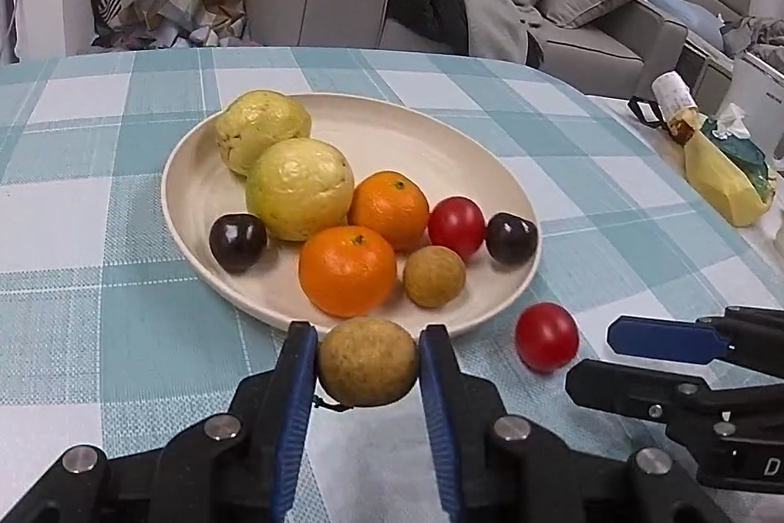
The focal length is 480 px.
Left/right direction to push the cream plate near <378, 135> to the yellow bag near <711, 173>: right.
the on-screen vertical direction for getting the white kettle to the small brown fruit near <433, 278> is down
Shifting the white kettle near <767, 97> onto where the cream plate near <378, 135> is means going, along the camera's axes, 709 millimetres left, 155 millimetres down and 286 millimetres back.
